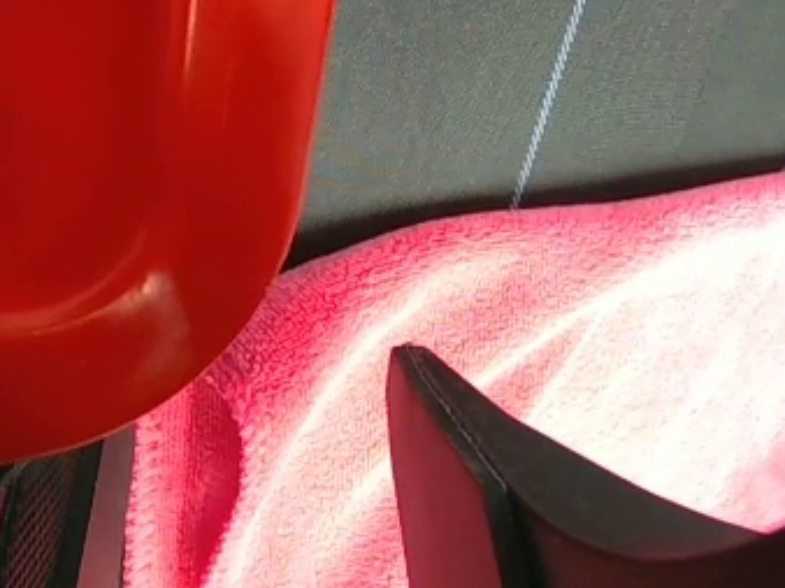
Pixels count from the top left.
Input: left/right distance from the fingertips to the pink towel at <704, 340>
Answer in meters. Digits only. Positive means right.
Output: 0.130
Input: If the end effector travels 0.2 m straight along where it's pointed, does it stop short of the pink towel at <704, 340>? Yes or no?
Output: no
